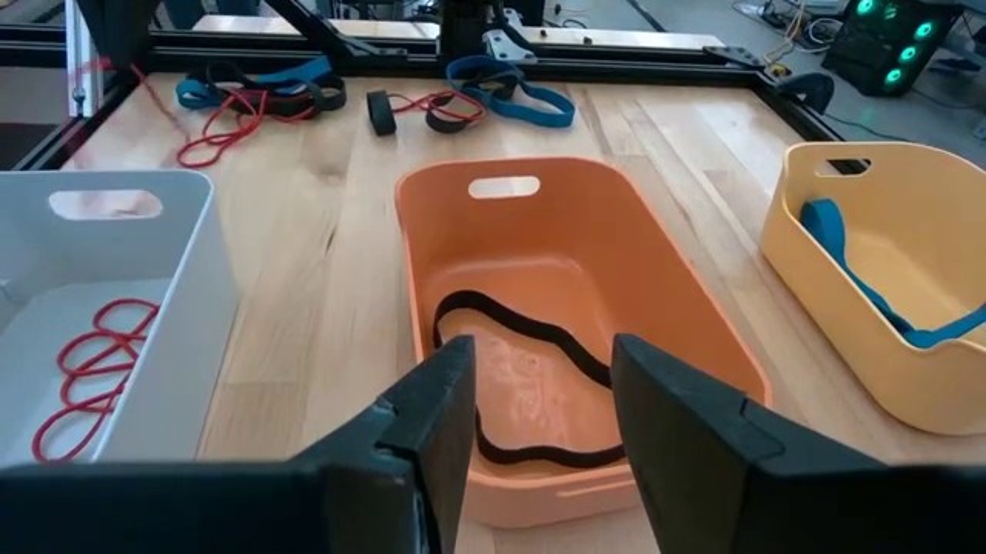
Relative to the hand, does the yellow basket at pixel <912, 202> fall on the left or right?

right

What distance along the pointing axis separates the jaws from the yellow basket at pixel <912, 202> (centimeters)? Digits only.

28.2

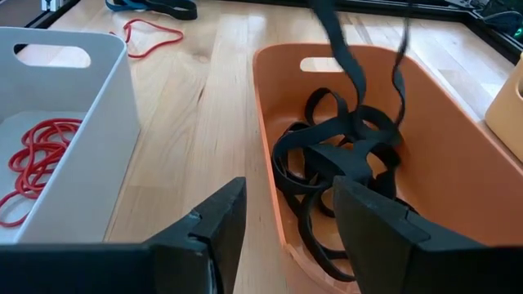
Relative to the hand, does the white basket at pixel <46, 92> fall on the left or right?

left

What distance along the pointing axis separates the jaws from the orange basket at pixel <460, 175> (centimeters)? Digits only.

7.0

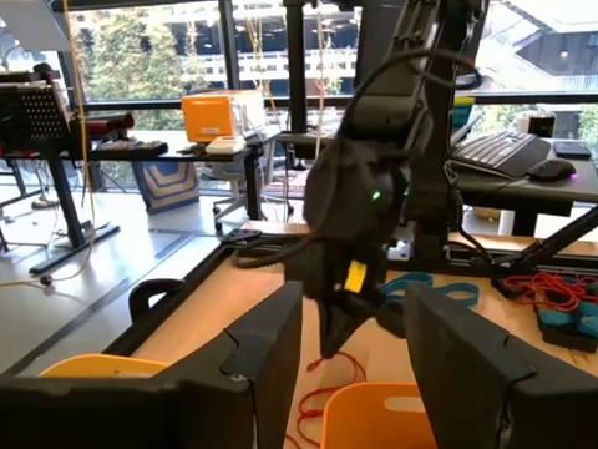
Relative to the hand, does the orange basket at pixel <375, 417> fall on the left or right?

right

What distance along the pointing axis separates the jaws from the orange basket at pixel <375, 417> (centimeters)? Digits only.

16.4

